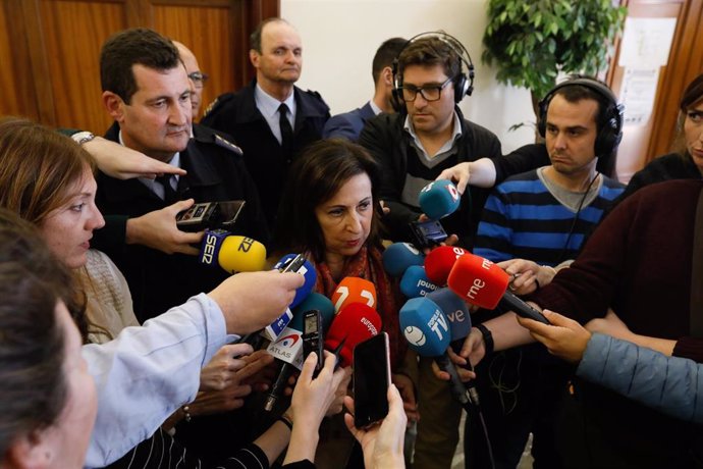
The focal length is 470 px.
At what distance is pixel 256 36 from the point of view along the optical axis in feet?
7.86

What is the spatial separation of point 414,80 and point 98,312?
1.20m

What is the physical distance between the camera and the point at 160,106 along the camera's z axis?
1295mm

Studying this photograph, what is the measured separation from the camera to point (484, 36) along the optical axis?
11.6 feet

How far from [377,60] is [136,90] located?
1.48 meters

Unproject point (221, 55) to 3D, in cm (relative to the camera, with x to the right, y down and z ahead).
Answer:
(-83, -114, 297)

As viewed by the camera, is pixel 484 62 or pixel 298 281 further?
pixel 484 62

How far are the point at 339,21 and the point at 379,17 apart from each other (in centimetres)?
30

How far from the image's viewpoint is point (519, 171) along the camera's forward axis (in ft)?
5.20

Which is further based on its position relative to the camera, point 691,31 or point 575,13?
point 691,31

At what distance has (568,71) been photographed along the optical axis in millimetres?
3391

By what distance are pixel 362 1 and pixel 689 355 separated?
290 centimetres

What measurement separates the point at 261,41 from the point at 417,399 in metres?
1.88

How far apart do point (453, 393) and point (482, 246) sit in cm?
58

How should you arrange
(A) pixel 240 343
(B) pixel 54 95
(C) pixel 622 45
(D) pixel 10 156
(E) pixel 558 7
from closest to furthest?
1. (D) pixel 10 156
2. (A) pixel 240 343
3. (B) pixel 54 95
4. (E) pixel 558 7
5. (C) pixel 622 45

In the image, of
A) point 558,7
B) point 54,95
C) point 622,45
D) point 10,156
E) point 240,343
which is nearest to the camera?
point 10,156

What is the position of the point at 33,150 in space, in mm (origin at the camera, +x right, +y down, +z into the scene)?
(-566, -150, 833)

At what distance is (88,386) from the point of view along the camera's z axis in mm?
490

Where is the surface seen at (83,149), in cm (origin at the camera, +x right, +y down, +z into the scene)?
(-53, -17, 92)

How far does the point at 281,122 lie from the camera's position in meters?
2.31

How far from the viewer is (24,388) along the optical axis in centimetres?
41

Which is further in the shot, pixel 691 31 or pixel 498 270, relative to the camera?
pixel 691 31

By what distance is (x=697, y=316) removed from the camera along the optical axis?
943 mm
